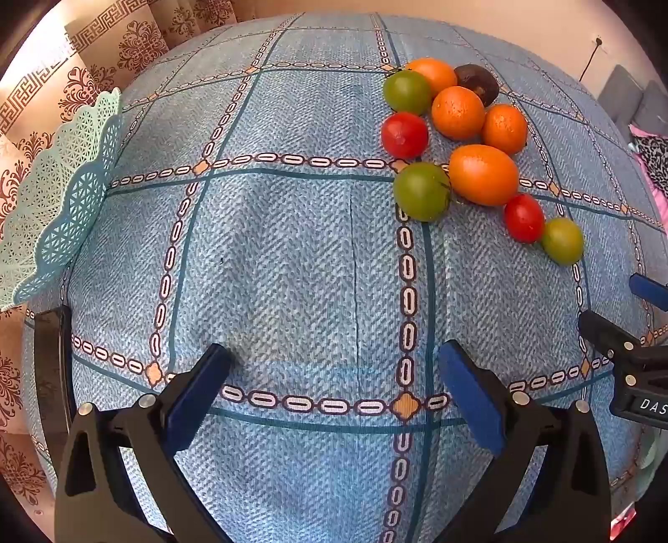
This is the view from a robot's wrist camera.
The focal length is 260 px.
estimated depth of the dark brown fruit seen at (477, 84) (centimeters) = 14
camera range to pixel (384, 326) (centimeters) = 11
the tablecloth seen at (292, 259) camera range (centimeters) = 12
